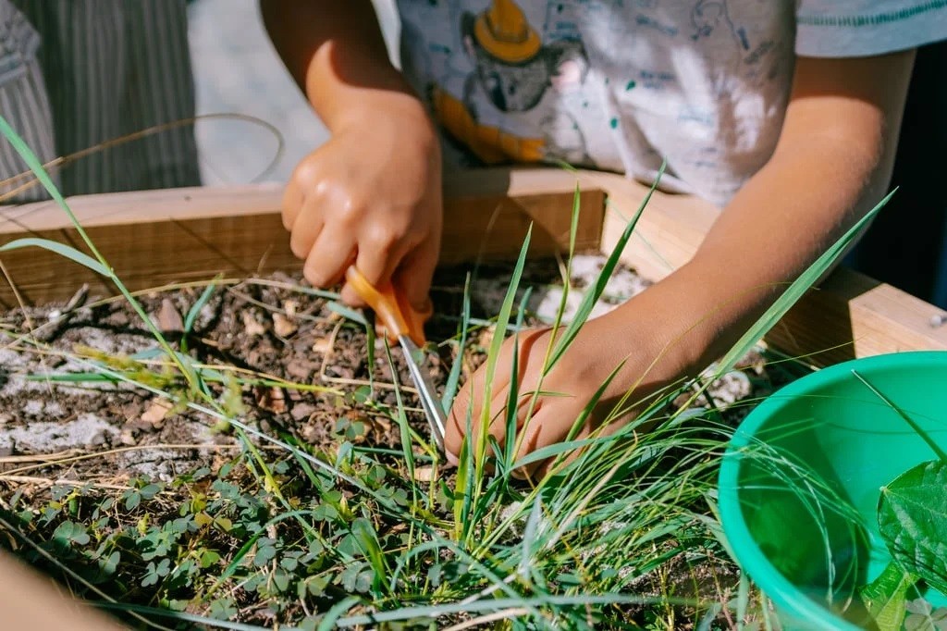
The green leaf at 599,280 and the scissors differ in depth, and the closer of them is the green leaf.
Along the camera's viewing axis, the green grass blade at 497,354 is 55.8 cm out.
